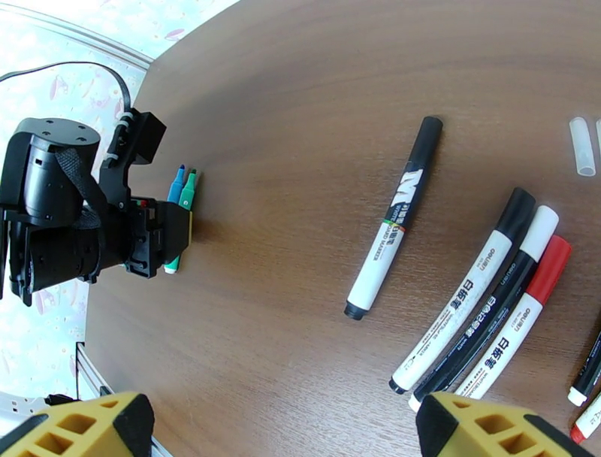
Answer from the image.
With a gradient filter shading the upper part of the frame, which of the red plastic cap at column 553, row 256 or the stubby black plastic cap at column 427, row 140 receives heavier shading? the stubby black plastic cap
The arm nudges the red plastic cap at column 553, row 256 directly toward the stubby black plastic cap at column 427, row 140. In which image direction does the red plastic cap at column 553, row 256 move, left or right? left
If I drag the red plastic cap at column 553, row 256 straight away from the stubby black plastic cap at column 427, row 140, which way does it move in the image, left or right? right
